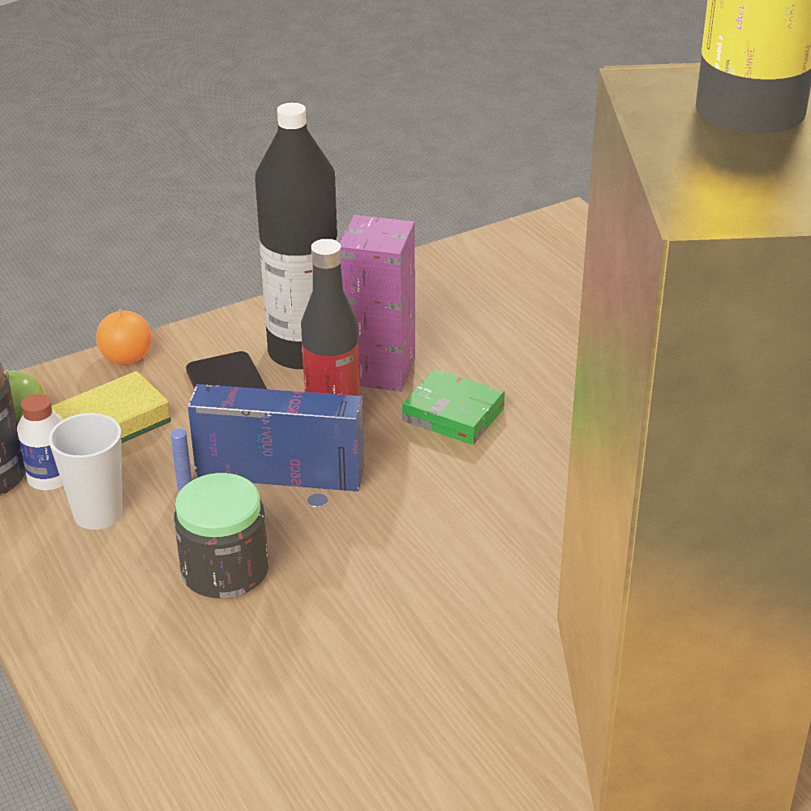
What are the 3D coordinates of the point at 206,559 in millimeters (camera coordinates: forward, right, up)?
(1452, -188, -146)

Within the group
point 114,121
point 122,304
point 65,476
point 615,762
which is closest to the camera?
point 615,762

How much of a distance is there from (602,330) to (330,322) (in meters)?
0.50

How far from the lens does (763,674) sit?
1.17 m

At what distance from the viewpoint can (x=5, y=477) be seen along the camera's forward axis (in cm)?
159.8

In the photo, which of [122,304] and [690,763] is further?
[122,304]

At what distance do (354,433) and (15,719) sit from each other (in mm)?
1182

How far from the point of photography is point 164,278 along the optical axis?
3525 mm

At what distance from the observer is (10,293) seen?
3.48 meters

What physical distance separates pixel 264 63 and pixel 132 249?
104.4 cm

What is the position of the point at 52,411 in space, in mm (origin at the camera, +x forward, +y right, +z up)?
(1588, -365, -6)

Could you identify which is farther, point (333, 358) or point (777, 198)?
point (333, 358)

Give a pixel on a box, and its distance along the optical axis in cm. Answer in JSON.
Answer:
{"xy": [453, 406], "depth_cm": 168.8}

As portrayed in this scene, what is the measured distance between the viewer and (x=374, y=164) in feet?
12.96

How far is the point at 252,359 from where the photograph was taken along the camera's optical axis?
180.6cm

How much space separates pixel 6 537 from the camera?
156.2 cm

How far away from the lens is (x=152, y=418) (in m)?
1.69

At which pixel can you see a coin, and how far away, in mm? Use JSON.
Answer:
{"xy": [317, 500], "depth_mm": 1601}

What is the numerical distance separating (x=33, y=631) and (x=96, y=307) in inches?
80.66
